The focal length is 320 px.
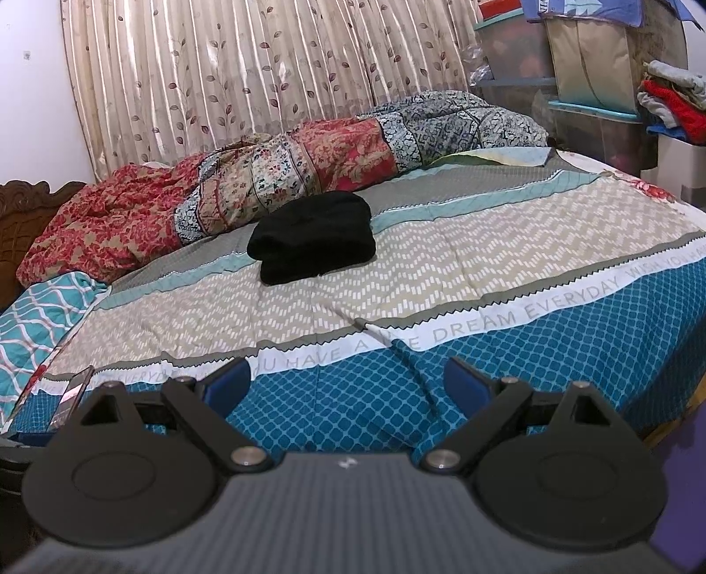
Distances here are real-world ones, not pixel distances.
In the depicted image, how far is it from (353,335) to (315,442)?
0.144 metres

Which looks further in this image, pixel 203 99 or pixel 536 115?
pixel 203 99

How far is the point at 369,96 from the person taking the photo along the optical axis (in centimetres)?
132.7

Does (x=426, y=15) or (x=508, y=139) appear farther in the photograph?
(x=426, y=15)

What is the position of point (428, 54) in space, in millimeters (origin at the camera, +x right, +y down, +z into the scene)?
(376, -1058, 1221)

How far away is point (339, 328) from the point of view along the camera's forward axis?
0.394m

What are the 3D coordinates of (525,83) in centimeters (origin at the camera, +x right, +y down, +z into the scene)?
(64.7, -72.1, 90.1)

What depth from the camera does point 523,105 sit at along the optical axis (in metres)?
0.966

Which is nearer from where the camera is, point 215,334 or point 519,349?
point 519,349

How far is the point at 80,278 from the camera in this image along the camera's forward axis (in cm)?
76.4

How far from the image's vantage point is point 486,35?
1.032 metres

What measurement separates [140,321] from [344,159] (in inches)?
24.98

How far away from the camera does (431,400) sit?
266mm

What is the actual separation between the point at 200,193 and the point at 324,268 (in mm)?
624

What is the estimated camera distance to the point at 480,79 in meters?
1.223

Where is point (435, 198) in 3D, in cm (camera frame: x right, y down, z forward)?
(19.0, -18.3, 67.7)

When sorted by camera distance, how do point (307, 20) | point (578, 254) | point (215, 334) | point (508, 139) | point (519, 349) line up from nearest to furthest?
point (519, 349)
point (578, 254)
point (215, 334)
point (508, 139)
point (307, 20)

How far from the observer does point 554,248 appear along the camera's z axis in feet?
1.262

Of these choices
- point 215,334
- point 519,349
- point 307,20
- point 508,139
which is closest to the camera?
point 519,349

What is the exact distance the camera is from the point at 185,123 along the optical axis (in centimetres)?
127.0

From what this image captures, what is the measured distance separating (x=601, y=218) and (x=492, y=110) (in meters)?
0.609

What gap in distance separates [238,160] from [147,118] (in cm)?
71.3

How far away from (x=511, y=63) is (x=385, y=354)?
1.305m
